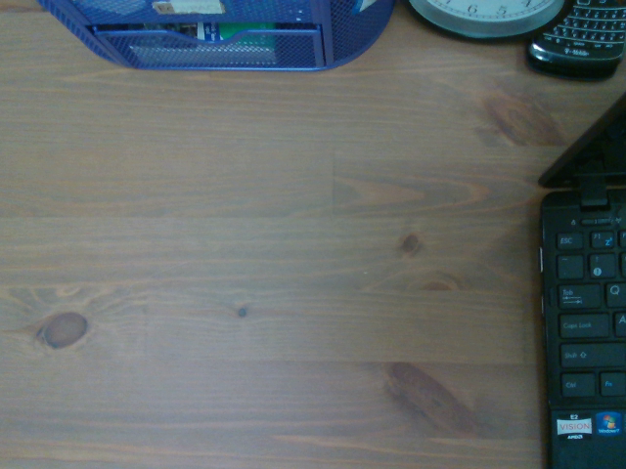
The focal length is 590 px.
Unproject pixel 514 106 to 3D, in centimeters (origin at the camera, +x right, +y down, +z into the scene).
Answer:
(14.4, -8.8, 42.8)

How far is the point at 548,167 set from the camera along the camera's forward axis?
0.420 m

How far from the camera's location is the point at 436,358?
1.333 ft

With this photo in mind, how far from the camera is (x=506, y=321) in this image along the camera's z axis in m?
0.406

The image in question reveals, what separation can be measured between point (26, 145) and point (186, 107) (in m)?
0.123

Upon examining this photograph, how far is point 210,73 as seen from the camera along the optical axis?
449mm

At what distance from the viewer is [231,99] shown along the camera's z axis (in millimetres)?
444

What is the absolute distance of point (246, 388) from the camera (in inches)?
16.23

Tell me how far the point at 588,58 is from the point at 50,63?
1.284ft

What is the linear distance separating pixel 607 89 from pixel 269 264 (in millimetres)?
271

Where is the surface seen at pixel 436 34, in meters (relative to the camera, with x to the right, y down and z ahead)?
(0.090, -0.143, 0.440)

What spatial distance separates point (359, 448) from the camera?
0.401 metres

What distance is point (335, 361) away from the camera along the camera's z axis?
411 millimetres

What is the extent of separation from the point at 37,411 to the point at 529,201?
37.4 cm

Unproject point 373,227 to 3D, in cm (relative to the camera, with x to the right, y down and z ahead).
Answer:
(4.2, -0.1, 42.2)

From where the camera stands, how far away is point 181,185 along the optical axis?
43.7cm

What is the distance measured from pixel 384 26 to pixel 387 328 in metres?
0.220

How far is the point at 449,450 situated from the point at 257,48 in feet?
0.990
